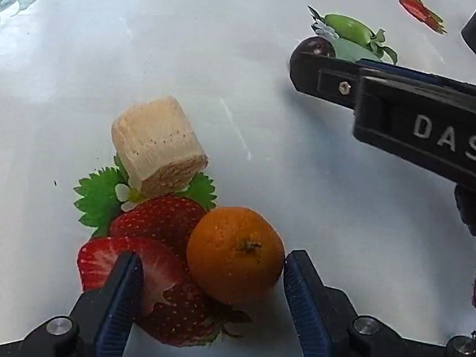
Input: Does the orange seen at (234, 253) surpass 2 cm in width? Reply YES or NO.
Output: YES
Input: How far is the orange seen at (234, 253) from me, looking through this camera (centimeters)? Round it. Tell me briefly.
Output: The camera is 11 cm from the orange seen at (234, 253).
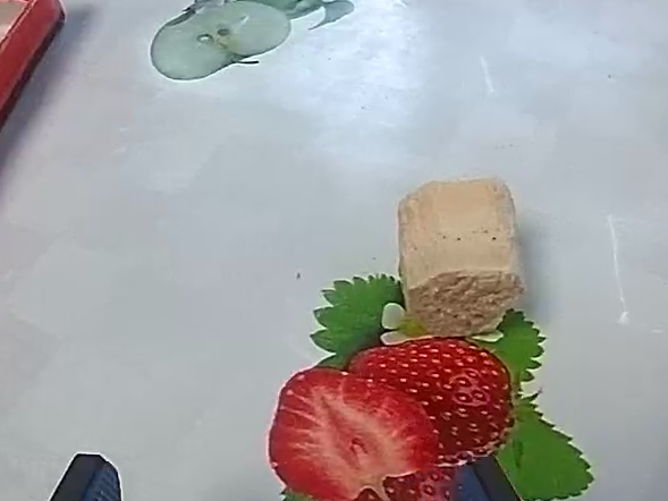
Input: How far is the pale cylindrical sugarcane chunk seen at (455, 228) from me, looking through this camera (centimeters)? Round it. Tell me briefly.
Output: The camera is 16 cm from the pale cylindrical sugarcane chunk seen at (455, 228).
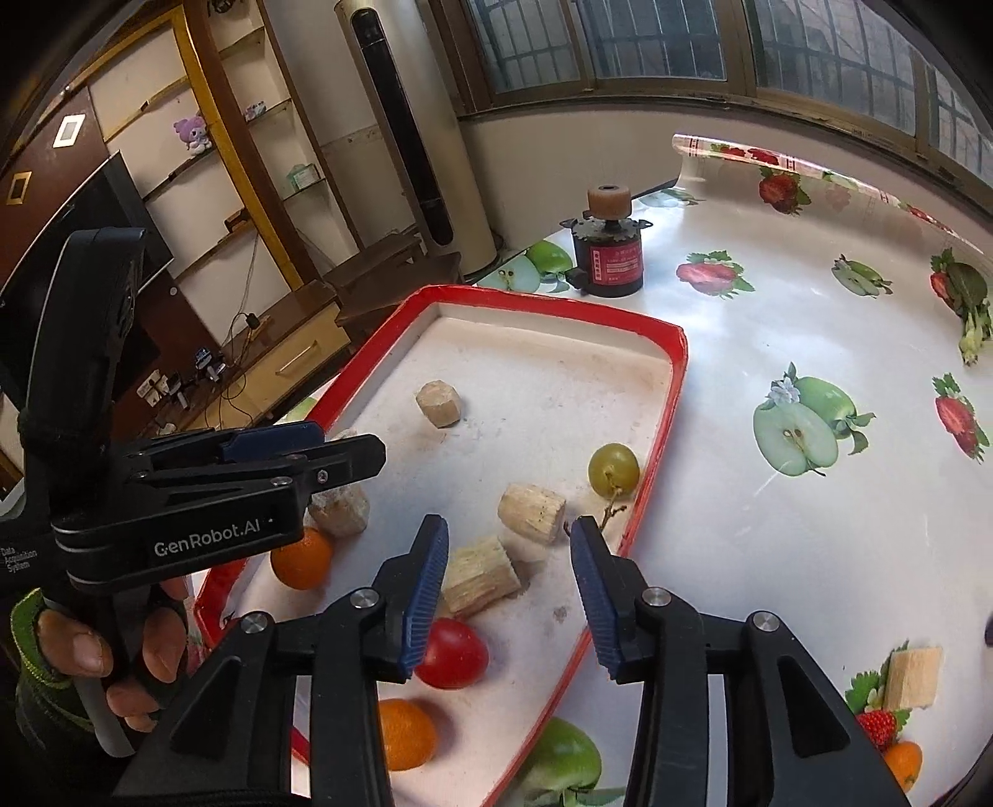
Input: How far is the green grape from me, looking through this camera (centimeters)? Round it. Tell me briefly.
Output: The camera is 17 cm from the green grape.
